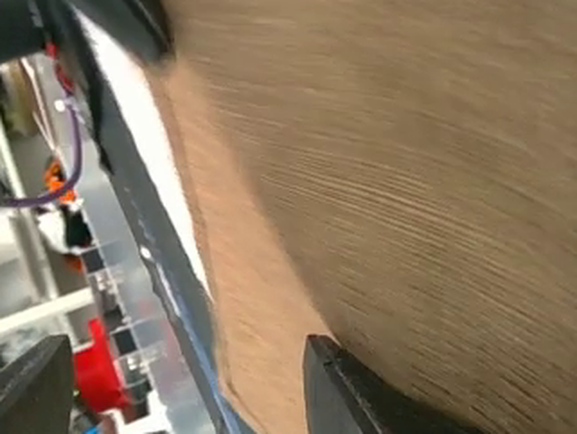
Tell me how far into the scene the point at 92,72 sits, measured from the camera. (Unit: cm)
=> Maybe 40.8 cm.
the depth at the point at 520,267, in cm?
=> 8.6 cm.
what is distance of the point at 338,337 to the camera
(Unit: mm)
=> About 150 mm from the camera.
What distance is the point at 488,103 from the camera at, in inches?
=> The depth is 3.2 in.
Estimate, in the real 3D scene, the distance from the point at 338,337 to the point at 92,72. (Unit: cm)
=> Roughly 30.7 cm.
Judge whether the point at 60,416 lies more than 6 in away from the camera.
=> No.
